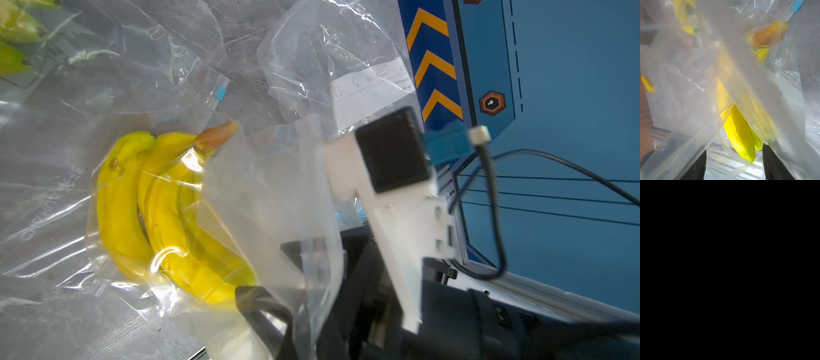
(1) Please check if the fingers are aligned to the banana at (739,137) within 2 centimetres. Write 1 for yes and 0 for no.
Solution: 0
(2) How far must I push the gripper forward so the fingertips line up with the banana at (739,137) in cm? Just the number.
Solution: 5.2
